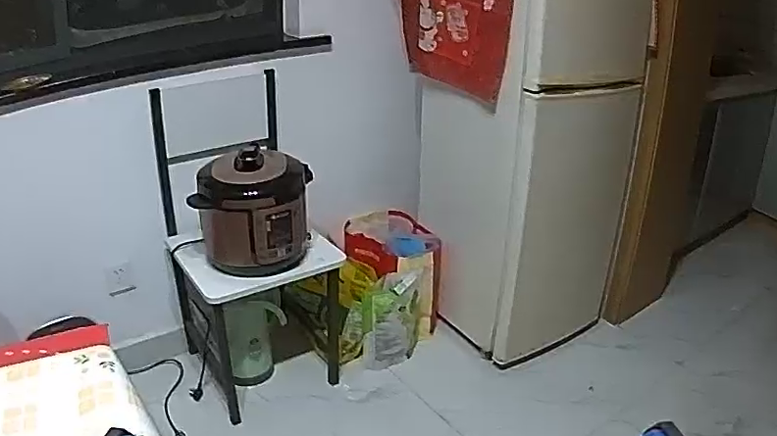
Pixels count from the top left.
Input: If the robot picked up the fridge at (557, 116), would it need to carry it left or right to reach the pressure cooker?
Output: left
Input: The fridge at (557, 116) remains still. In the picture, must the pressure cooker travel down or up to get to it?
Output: up
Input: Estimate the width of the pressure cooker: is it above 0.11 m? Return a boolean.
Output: true
